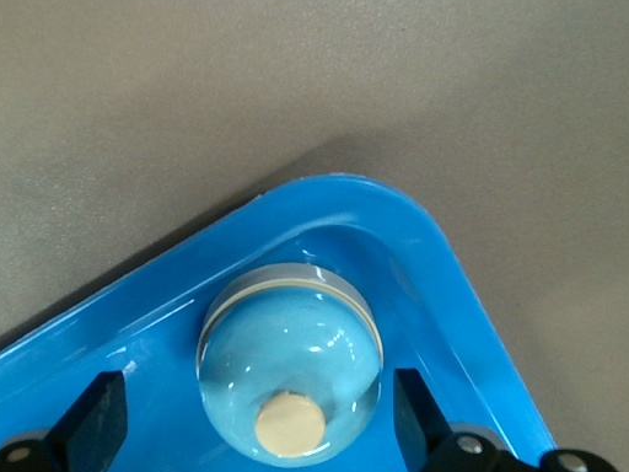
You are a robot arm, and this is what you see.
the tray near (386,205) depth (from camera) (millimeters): 130
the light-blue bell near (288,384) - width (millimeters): 59
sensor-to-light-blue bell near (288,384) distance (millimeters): 136
